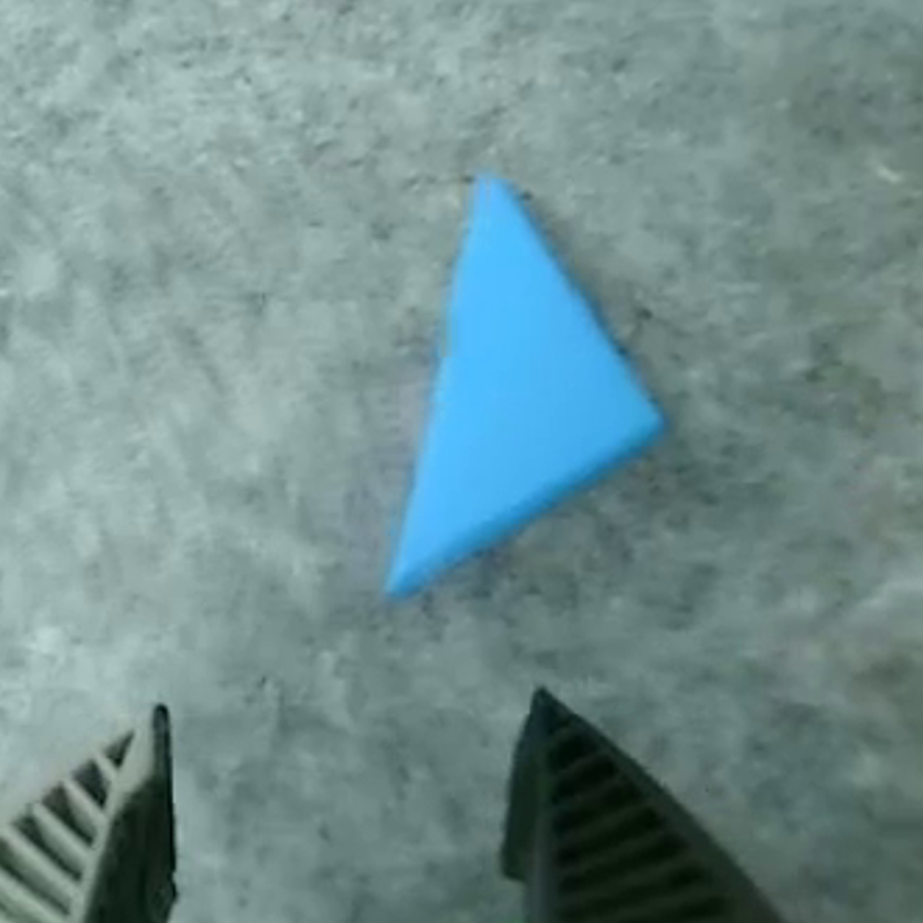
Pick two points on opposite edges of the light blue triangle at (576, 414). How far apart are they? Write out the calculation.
Actual span ≈ 2.5 cm
Edges: (433, 384), (656, 432)
Span in pixels = √((656 - 433)² + (432 - 384)²) = 228 px
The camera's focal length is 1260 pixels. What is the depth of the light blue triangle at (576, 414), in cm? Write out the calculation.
Distance = focal length · actual span / span in pixels = 1260 · 2.5 / 228 = 13.8 cm
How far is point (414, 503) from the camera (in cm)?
13.6
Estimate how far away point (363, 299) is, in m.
0.149
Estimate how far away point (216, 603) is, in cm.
14.5
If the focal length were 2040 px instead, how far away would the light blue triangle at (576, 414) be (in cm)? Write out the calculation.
Distance = focal length · actual span / span in pixels = 2040 · 2.5 / 228 = 22.4 cm
